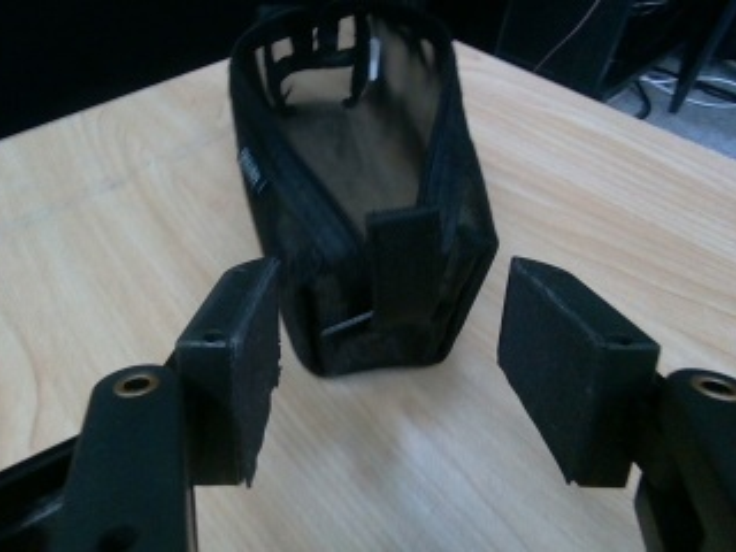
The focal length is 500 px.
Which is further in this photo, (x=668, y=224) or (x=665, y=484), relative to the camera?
(x=668, y=224)

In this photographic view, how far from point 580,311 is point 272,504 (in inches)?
4.61

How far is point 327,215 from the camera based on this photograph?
0.477 ft

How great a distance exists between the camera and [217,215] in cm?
24.3

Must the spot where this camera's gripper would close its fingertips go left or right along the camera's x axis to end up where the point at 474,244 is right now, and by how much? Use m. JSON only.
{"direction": "right", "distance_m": 0.029}

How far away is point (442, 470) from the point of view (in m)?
0.166

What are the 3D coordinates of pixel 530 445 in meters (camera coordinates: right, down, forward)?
(0.055, 0.058, 0.173)

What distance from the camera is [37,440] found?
163 millimetres

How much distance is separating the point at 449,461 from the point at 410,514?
0.87 inches

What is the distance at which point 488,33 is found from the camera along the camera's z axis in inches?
51.58

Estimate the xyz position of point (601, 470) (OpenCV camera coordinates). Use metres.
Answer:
(0.036, 0.030, 0.080)

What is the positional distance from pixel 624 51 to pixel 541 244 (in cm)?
156.8

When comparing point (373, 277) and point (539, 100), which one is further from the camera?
point (539, 100)

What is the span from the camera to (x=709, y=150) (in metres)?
0.300

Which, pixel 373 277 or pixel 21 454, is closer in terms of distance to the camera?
pixel 373 277

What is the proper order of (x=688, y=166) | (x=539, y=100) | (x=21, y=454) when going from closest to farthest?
(x=21, y=454) → (x=688, y=166) → (x=539, y=100)

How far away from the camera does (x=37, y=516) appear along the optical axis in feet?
0.194

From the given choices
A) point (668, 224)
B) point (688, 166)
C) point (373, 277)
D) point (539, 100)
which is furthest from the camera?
point (539, 100)

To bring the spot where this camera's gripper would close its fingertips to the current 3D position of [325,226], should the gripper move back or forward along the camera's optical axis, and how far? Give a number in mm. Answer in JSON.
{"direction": "forward", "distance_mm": 31}

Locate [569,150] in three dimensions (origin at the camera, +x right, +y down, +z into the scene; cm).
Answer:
(11.5, -7.2, 29.3)

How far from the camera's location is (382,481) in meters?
0.162

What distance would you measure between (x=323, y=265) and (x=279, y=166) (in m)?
0.035

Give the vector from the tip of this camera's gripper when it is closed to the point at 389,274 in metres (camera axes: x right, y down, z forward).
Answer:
(0.003, -0.007, 0.025)

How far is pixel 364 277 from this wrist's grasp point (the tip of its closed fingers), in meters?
0.032

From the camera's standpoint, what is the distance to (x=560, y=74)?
1306 millimetres

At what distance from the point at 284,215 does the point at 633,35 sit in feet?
5.653

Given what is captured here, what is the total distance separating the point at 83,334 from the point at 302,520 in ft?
0.372
